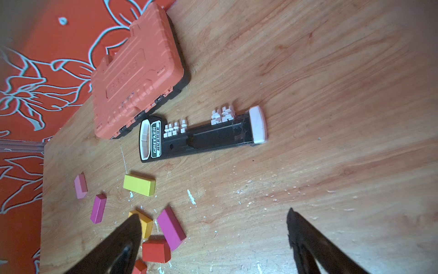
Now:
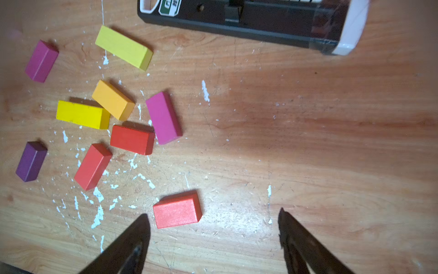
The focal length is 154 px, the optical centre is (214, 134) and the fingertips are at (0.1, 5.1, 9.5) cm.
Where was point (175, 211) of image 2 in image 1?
out of view
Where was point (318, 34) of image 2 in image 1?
[239, 140]
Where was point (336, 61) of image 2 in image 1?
[262, 148]
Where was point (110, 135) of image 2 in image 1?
[142, 252]
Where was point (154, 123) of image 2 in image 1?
[165, 234]
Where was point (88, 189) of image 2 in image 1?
out of view
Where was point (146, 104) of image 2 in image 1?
[158, 219]
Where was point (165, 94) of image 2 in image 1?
[167, 208]
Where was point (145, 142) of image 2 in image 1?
[163, 251]
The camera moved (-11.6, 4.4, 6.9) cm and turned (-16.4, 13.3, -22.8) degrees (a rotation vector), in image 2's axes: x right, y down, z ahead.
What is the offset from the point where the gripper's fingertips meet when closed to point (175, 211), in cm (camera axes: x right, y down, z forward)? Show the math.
Same point in image 1: out of view, so can't triangulate
Depth by eye: about 19.4 cm
Right of the camera: about -4.9 cm
Down from the camera: about 9.1 cm
From the fingertips = (right, down, depth) - fingertips = (-4.9, 9.1, 19.4) - (0.1, 5.1, 9.5) = (-5.0, 4.0, 9.9) cm
Between the fingers? no
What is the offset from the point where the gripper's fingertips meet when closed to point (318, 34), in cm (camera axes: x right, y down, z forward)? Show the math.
Same point in image 1: (239, 140)
Lens distortion: small
Without the rotation = (239, 140) rotated by (16.4, -13.3, 22.8) degrees = (208, 99)
Shift in x = 208 - 318 = -110 px
Pixels from centre = 208 - 214 = -6 px
Depth = (focal length * move right - pixels from centre * move ahead) / shift = (154 * (-11.6) - (-6) * 6.9) / (-110) = (-1786.4 - (-41.4)) / (-110) = -1745 / (-110) = 15.9 cm
Right of the camera: about 10.7 cm
Down from the camera: about -9.6 cm
From the fingertips = (right, down, depth) - fingertips = (10.7, -9.6, 15.9) - (0.1, 5.1, 9.5) = (10.6, -14.7, 6.4) cm
Between the fingers? no
